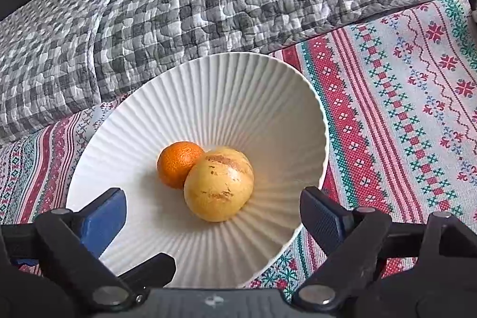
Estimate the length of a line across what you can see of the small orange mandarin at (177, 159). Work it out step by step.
Actual span ~ 3.7 cm
Opposite edges: (162, 183), (189, 142)
Span in the image = sqrt((189 - 162)**2 + (183 - 142)**2) = 49 px
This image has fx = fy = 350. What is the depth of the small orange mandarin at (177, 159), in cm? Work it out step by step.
Depth = focal length * actual span / span in the image = 350 * 3.7 / 49 = 26.4 cm
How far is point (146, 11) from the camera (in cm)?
39.1
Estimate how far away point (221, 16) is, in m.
0.342
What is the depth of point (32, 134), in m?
0.441
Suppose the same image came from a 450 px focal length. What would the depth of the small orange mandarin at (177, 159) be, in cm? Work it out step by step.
Depth = focal length * actual span / span in the image = 450 * 3.7 / 49 = 34.0 cm
